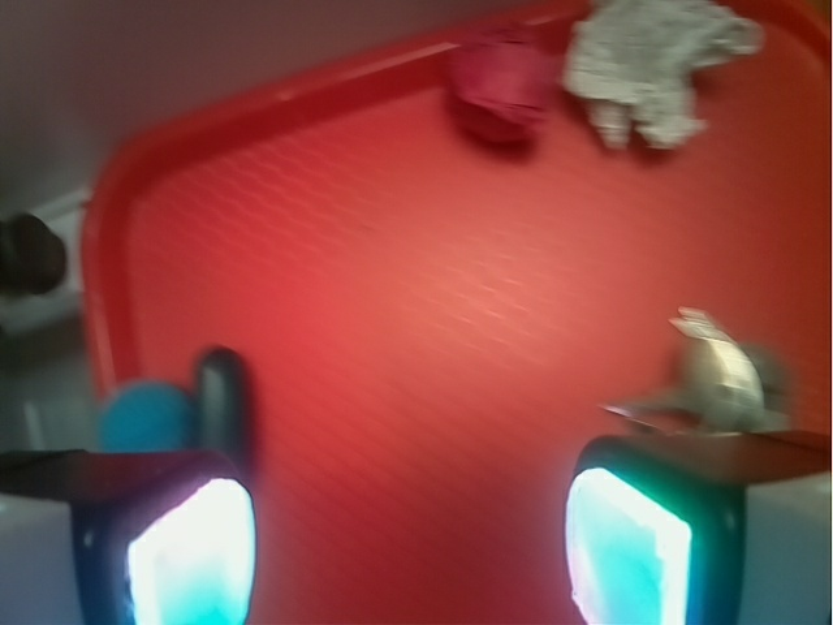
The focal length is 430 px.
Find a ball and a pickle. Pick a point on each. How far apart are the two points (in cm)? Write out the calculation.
Ball: pixel (143, 417), depth: about 18.1 cm
Pickle: pixel (224, 397), depth: about 18.8 cm
Difference across the image: about 3.4 cm
Depth difference = 18.8 - 18.1 = 0.7 cm
Distance = sqrt(difference across the image^2 + depth difference^2) = sqrt(3.4^2 + 0.7^2) = 3.5 cm
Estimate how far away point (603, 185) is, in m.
0.191
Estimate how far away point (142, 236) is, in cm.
22.5
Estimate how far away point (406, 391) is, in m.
0.196
